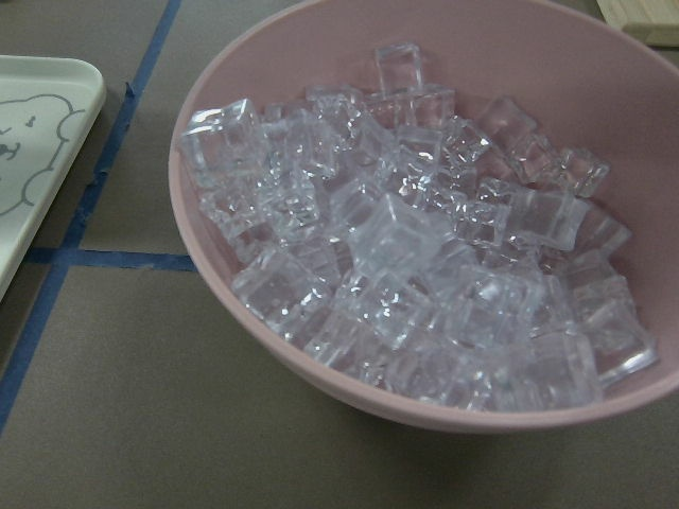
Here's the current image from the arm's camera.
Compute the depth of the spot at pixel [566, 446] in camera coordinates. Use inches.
around 8.3 inches
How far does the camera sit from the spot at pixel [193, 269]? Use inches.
around 10.0 inches
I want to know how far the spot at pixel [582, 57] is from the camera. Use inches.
around 8.8 inches
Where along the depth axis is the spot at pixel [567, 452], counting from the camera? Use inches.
around 8.3 inches
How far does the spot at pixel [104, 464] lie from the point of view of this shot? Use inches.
around 8.0 inches
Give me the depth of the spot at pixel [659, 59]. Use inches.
around 8.0 inches
